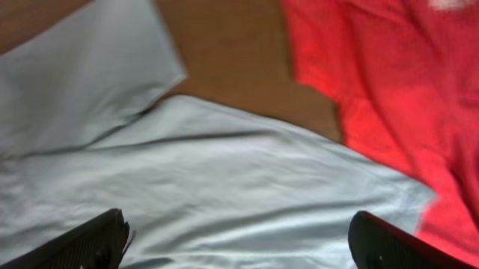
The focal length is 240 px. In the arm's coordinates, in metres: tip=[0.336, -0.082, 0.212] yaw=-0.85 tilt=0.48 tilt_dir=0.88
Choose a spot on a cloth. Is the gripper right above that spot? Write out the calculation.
Cloth: pixel (385, 52)
Where the gripper would land: (252, 168)
Offset right in the picture ≈ 0.157 m
Offset up in the picture ≈ 0.140 m
Picture right, in the arm's axes = (cos(yaw), sin(yaw)) = (cos(-0.85), sin(-0.85)) = (0.660, -0.751)
Picture up, in the arm's axes = (-sin(yaw), cos(yaw)) = (0.751, 0.660)
Move = offset right × picture right + offset up × picture up = 0.157 × (0.660, -0.751) + 0.140 × (0.751, 0.660) = (0.209, -0.026) m
Target = tip + move = (0.336, -0.082) + (0.209, -0.026) = (0.545, -0.108) m
Distance to move = √(0.209² + (-0.026)²) = 0.211 m
Lined up (within 0.02 m)? 0.211 ≥ 0.02, so no
